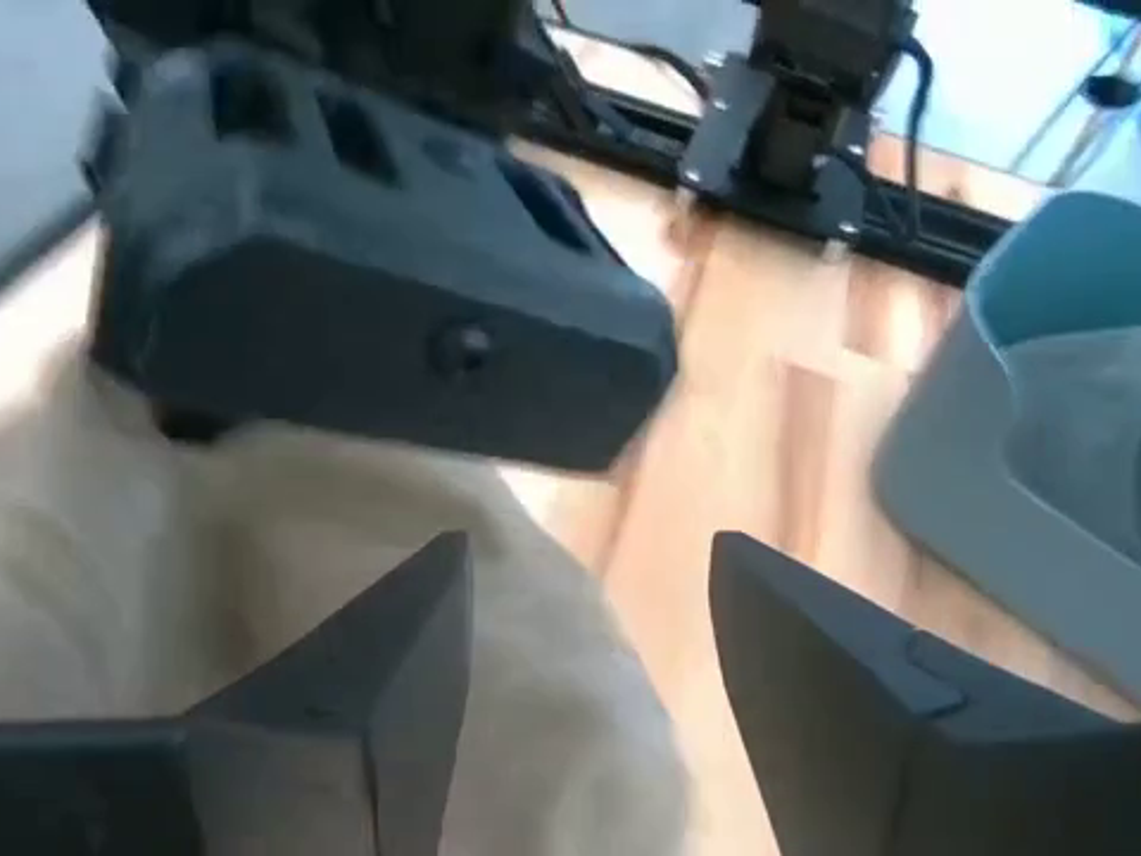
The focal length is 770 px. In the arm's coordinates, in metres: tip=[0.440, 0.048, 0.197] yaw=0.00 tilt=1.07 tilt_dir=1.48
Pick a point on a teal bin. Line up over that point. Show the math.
Teal bin: at (1094, 265)
Going straight down, the gripper lands at: (601, 563)
Error right in the image ≈ 0.297 m
Error up in the image ≈ 0.260 m
Image right, in the arm's axes = (cos(yaw), sin(yaw)) = (cos(0.00), sin(0.00)) = (1.000, 0.000)
Image up, in the arm's axes = (-sin(yaw), cos(yaw)) = (0.000, 1.000)
Move = error right · image right + error up · image up = 0.297 · (1.000, 0.000) + 0.260 · (0.000, 1.000) = (0.297, 0.260) m
Target = tip + move = (0.440, 0.048) + (0.297, 0.260) = (0.737, 0.308) m
Length of the move = √(0.297² + 0.260²) = 0.395 m
Lined up already (within 0.02 m)? 0.395 ≥ 0.02, so no
